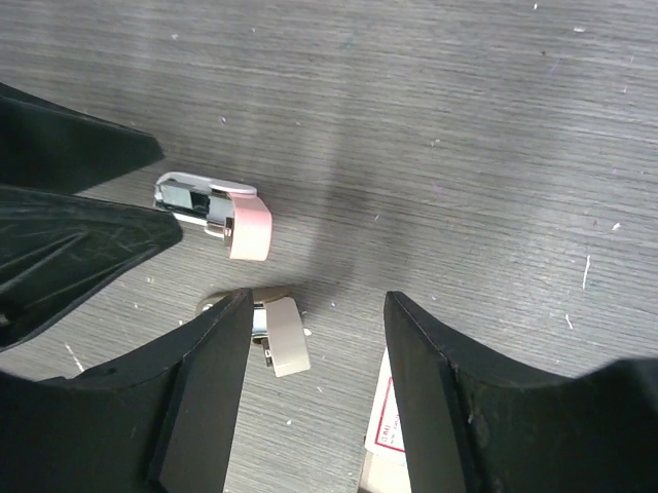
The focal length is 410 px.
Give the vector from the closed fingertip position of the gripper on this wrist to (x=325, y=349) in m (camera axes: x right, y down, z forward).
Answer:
(0.003, 0.041, 0.091)

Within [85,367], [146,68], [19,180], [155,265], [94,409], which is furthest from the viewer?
[85,367]

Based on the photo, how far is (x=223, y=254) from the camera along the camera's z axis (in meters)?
0.245

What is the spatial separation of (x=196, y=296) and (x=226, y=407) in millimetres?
153

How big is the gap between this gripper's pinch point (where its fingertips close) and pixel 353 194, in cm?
8.6

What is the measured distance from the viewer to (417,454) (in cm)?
10.0

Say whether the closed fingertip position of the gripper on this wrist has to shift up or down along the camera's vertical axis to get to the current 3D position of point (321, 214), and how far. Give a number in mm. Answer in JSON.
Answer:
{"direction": "up", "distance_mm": 38}

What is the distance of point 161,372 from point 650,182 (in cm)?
21.6

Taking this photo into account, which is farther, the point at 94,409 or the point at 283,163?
the point at 283,163

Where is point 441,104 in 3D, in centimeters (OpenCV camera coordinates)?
(5.8, -7.3, 19.9)

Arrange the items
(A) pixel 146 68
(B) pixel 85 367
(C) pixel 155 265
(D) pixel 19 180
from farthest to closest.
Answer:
(B) pixel 85 367 → (C) pixel 155 265 → (A) pixel 146 68 → (D) pixel 19 180

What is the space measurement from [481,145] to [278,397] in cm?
18.9

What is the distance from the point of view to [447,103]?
0.198m

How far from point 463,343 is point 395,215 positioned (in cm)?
12.8

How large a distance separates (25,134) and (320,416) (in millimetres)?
216

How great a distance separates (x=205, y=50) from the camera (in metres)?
0.224

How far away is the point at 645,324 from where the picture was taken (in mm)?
194

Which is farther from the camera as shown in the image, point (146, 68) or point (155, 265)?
point (155, 265)

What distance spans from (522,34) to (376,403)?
199 mm

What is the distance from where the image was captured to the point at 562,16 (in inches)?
7.04

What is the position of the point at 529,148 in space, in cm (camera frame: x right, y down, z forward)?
(9.9, -4.9, 19.2)

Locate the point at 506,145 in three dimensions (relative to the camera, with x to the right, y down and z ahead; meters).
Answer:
(0.089, -0.051, 0.195)

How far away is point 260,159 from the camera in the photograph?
228 millimetres

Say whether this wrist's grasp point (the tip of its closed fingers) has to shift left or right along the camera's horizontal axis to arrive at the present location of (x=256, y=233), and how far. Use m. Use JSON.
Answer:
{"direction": "left", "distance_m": 0.025}

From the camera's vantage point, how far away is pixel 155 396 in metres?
0.067

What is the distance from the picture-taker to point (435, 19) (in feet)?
0.630

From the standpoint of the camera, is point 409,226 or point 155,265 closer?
point 409,226
